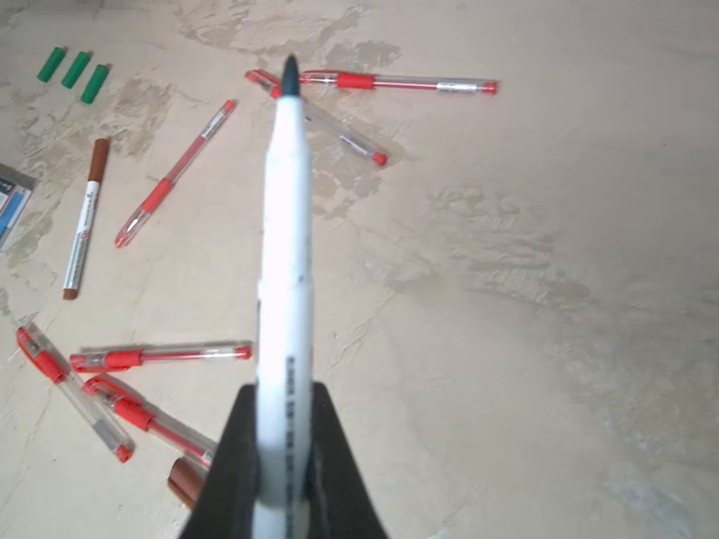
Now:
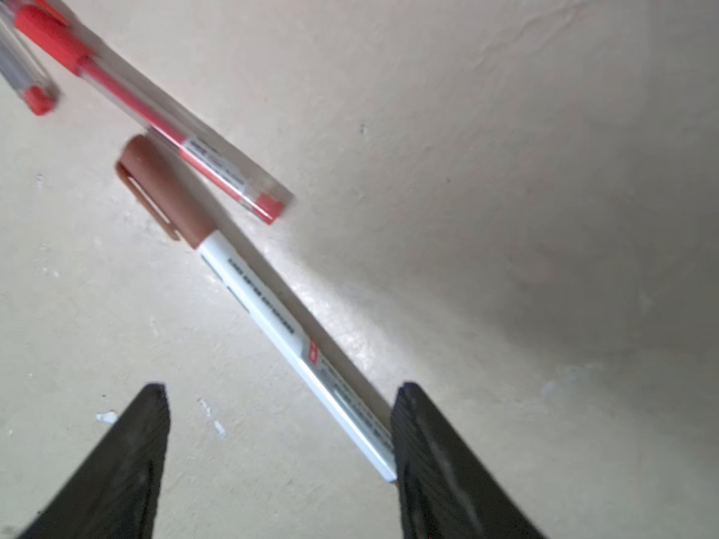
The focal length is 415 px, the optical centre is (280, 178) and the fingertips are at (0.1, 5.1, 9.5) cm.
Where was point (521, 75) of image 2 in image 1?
[349, 374]
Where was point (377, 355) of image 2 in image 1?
out of view
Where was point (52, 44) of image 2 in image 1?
[134, 417]
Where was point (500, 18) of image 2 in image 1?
[332, 350]
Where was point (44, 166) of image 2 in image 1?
[123, 498]
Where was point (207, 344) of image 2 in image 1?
out of view
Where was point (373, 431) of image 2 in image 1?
out of view
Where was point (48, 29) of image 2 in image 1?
[131, 409]
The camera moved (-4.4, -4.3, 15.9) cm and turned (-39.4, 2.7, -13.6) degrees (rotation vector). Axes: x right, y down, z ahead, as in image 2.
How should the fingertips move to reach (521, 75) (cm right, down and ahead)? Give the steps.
Same point in image 1: (349, 374)
Lens distortion: small
Corrected for the turn = (349, 374) rotated by (39.4, -2.7, 13.6) degrees = (313, 84)
Parallax in x = 313 - 521 = -208 px
Pixels from centre = 313 - 280 = 33 px
Depth = (focal length * move right - pixels from centre * move ahead) / parallax = (415 * (-4.4) - 33 * 15.9) / (-208) = (-1826 - 524.7) / (-208) = -2350.7 / (-208) = 11.3 cm
Right of the camera: about 6.6 cm
Down from the camera: about -2.6 cm
From the fingertips = (right, down, depth) - fingertips = (6.6, -2.6, 11.3) - (0.1, 5.1, 9.5) = (6.5, -7.7, 1.8) cm
Is that point where the fingertips would close? no
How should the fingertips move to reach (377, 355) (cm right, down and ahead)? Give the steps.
Same point in image 1: out of view, so can't triangulate
Estimated depth: about 14.0 cm
Right of the camera: about 3.3 cm
Down from the camera: about 5.6 cm
From the fingertips = (right, down, depth) - fingertips = (3.3, 5.6, 14.0) - (0.1, 5.1, 9.5) = (3.2, 0.5, 4.5) cm
Is that point where the fingertips would close? no
